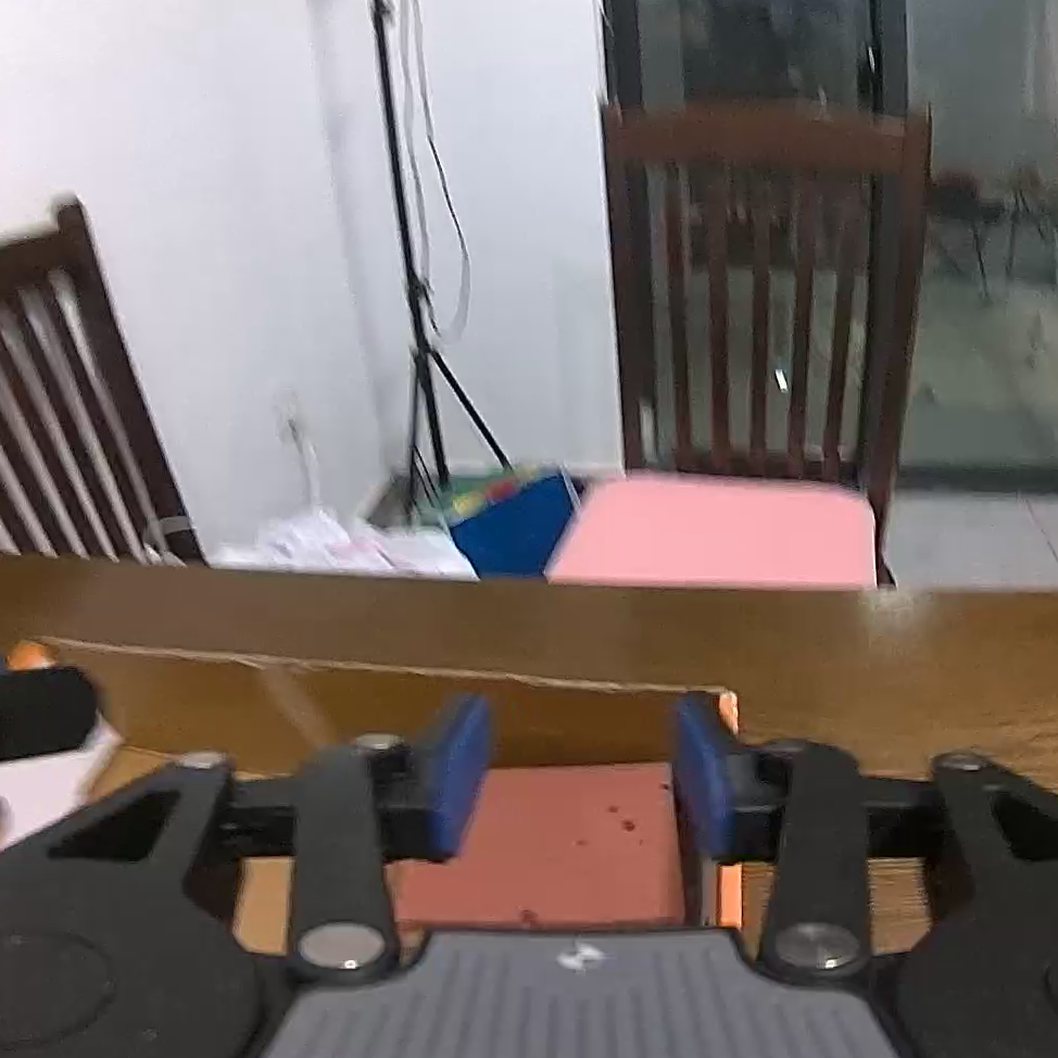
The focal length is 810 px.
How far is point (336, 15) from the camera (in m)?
1.402
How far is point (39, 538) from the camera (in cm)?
79.6
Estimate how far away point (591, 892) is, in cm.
26.1
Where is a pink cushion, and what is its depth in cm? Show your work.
Position in the image: (638, 531)
Opposite edges: (570, 527), (875, 537)
Size in pixels = √((875 - 570)² + (537 - 527)²) = 305 px
Actual size ≈ 37.5 cm
Depth = focal length × actual size / size in pixels = 810 × 37.5 / 305 = 99.6 cm
